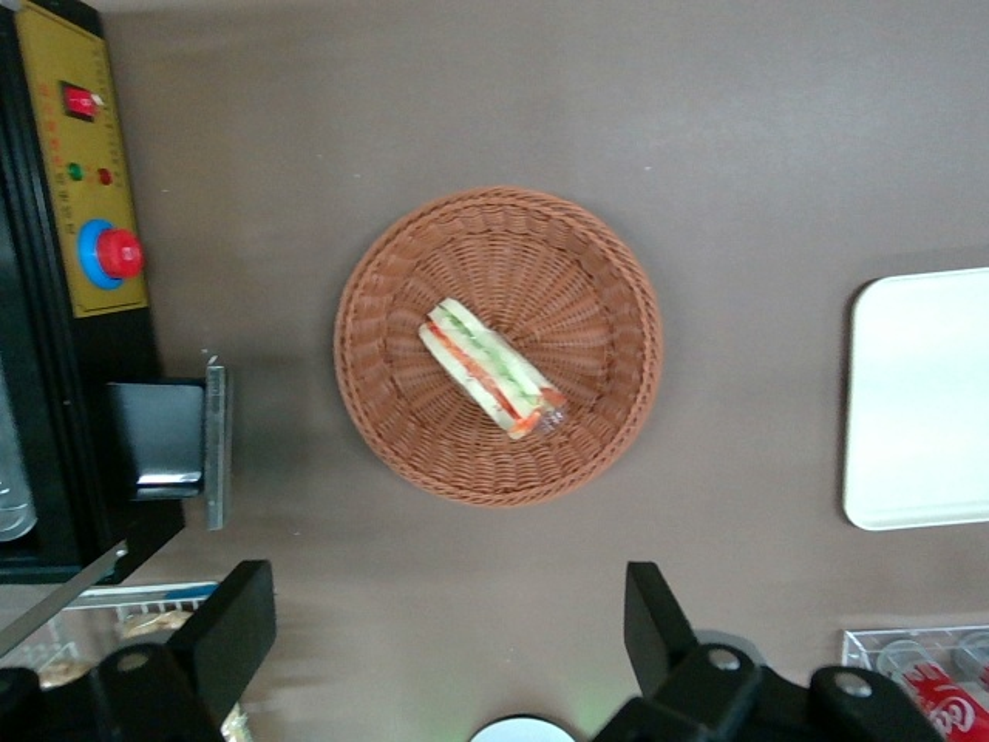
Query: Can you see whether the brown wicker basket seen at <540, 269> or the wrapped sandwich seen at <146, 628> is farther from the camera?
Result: the wrapped sandwich
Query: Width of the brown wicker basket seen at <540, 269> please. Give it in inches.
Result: 11.5 inches
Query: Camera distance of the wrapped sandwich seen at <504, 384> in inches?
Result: 19.4 inches
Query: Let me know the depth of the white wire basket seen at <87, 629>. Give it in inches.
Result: 26.4 inches
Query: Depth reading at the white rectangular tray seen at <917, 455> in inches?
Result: 24.0 inches
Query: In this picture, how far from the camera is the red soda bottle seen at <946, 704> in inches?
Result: 24.3 inches
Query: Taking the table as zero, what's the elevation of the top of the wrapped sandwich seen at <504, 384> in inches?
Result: 4.8 inches
